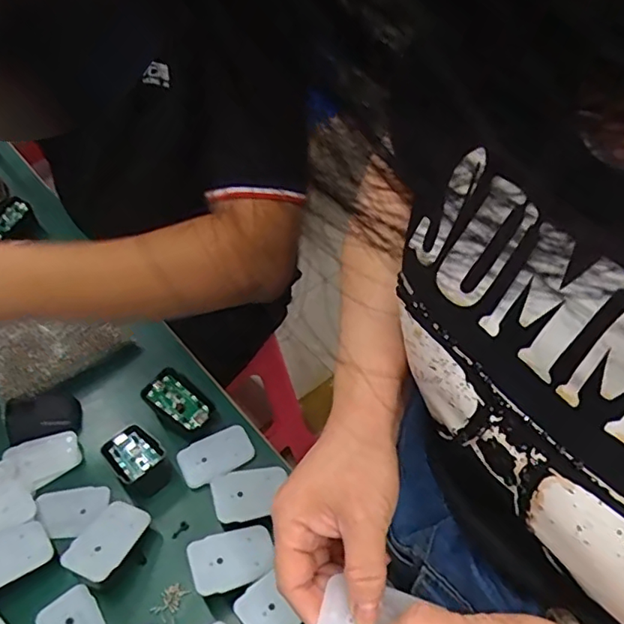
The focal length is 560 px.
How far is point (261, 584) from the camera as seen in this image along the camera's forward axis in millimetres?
442

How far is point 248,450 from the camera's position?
547mm

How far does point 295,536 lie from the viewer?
291 millimetres

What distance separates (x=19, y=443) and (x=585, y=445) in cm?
52.6

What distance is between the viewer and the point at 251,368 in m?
1.03

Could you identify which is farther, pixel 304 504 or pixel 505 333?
pixel 304 504

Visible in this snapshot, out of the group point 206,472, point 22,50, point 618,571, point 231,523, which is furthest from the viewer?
point 206,472

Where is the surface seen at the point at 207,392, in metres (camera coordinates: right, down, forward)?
(-0.109, 0.084, 0.582)

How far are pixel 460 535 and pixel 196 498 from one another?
266 mm

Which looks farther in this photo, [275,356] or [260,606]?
[275,356]

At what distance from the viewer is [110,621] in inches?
18.27

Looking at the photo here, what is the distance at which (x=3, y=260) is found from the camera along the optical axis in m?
0.44

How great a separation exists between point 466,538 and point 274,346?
2.429 feet

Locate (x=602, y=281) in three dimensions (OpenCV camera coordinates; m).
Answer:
(0.113, -0.012, 0.218)

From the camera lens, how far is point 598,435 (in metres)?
0.23

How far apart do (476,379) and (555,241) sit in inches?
3.08

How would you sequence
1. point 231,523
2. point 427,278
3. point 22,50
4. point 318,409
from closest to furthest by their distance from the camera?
point 427,278, point 22,50, point 231,523, point 318,409

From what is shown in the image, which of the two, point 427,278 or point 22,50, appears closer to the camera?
point 427,278

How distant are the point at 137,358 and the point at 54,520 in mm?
193

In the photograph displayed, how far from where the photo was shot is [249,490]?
49.3 centimetres

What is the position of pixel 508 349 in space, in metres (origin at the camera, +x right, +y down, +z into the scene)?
(0.090, 0.017, 0.255)

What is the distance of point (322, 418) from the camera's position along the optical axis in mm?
1445

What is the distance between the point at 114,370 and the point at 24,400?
0.10 m
